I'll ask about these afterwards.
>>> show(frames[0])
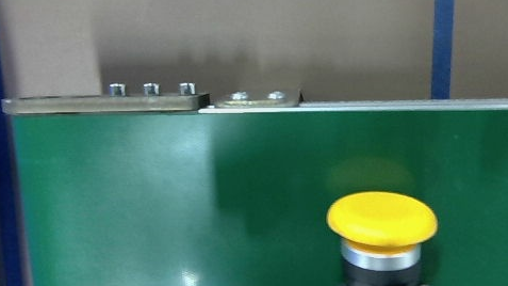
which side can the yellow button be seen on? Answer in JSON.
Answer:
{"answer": "right"}
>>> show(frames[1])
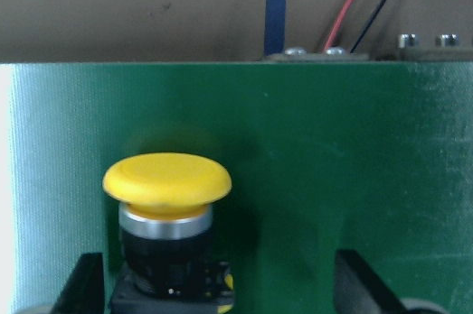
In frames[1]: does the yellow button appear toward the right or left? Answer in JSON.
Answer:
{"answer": "left"}
